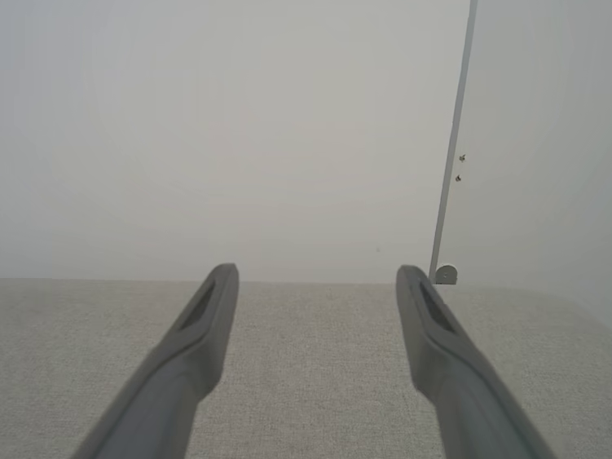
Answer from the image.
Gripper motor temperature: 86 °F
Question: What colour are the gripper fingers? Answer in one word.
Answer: Grey

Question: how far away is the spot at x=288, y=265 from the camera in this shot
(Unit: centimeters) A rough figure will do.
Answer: 74 centimeters.

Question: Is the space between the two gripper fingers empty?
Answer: Yes, the gripper is not holding anything between its fingers.

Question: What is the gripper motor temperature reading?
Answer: The gripper motor temperature is 86 °F.

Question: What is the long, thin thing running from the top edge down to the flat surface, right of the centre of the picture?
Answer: It is a thin, straight grey strip that looks like a pole or an edge.

